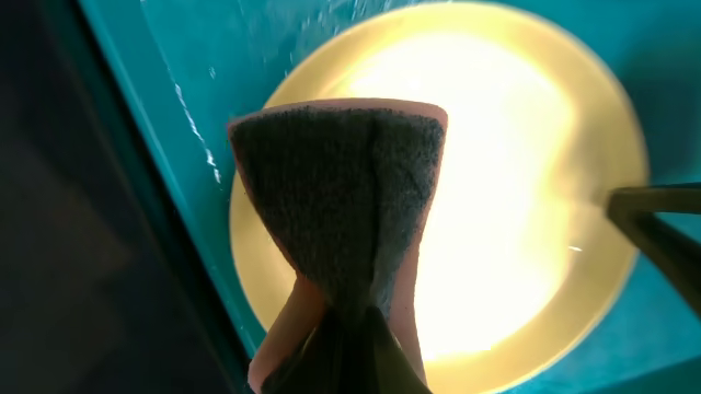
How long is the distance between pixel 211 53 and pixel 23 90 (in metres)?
0.08

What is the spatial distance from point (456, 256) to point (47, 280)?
201mm

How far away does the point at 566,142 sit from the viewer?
167 millimetres

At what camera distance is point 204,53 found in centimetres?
15.1

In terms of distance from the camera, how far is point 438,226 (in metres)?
0.17

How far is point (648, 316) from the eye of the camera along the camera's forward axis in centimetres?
19.6

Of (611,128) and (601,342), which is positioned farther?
(601,342)

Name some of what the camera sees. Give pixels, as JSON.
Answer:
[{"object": "grey sponge", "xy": [341, 180]}]

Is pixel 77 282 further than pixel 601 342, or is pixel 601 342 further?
pixel 601 342

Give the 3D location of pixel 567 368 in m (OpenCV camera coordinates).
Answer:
(0.124, 0.098, 0.203)

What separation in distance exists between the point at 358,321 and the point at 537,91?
0.448 ft

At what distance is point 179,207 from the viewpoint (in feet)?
0.53

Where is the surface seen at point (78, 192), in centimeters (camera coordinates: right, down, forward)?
(-12.5, -0.3, 16.1)

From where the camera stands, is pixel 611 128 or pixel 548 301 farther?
pixel 548 301

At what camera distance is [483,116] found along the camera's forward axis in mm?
162

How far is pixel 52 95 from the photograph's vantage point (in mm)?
150

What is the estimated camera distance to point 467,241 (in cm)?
17.7

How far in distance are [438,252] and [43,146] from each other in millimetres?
187
